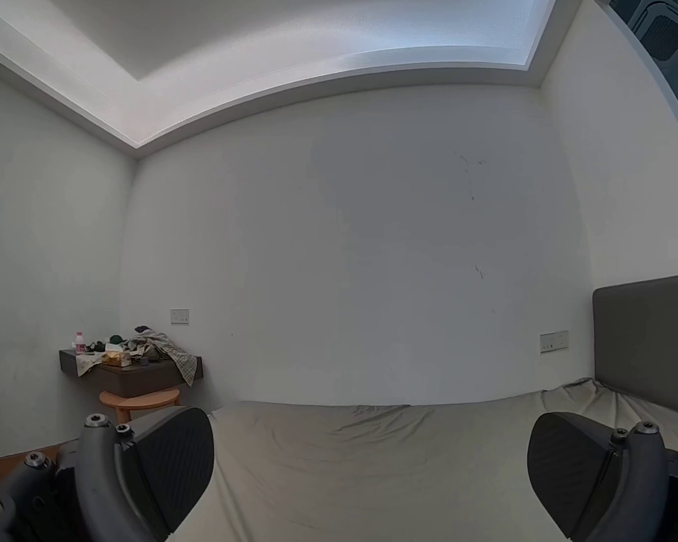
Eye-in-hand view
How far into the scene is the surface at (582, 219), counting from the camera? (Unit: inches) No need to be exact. 45in.
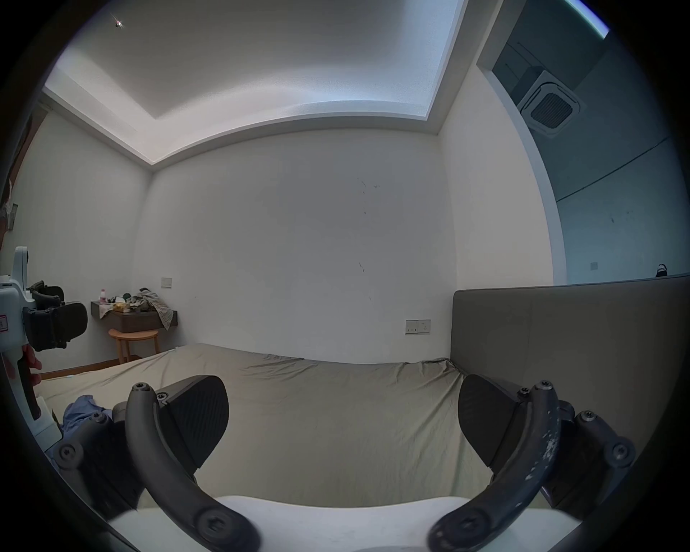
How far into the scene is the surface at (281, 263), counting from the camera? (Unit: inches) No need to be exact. 55in.
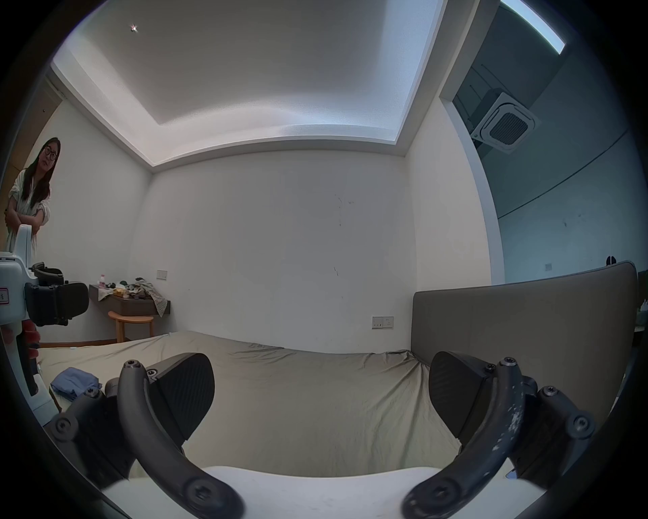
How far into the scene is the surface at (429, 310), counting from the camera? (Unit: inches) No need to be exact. 44in.
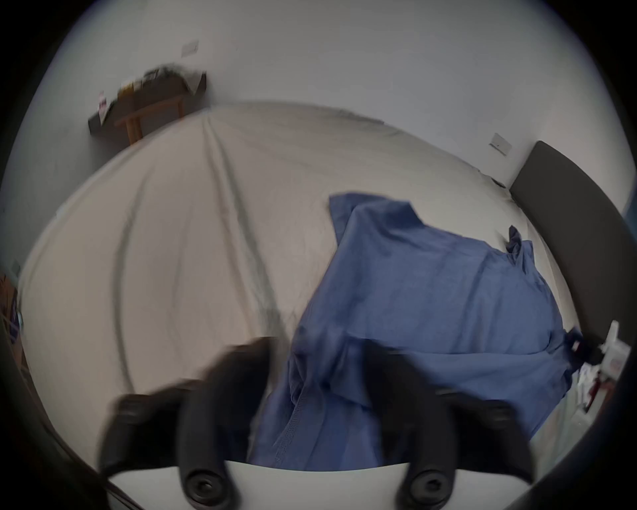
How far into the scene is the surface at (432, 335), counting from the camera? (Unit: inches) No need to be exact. 6in.
